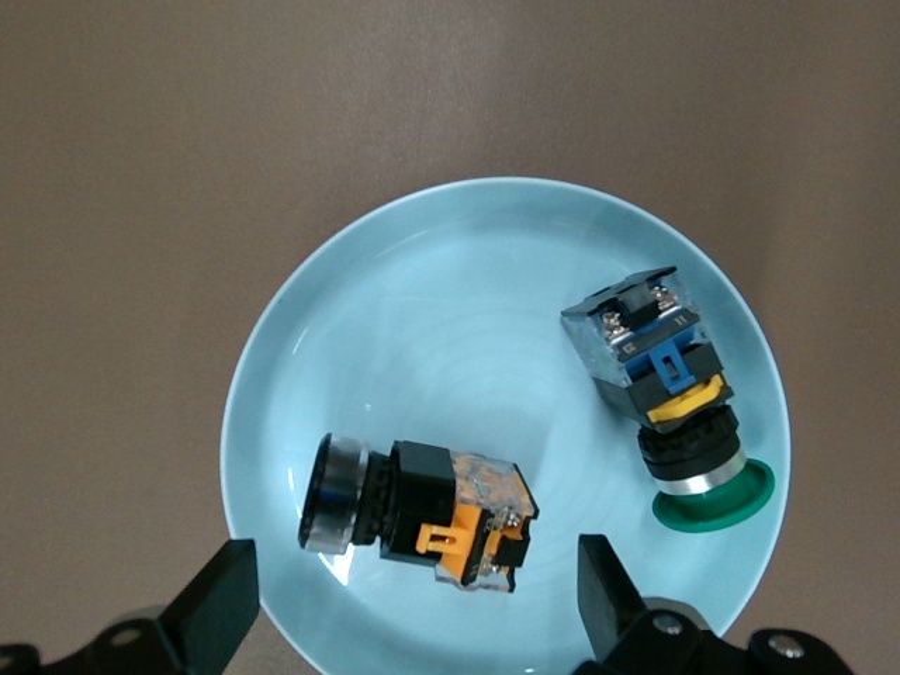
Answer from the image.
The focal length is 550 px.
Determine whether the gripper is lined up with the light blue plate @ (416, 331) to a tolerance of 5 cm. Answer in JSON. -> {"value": false}
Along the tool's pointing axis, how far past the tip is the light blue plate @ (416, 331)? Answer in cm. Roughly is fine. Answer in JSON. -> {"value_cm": 3}
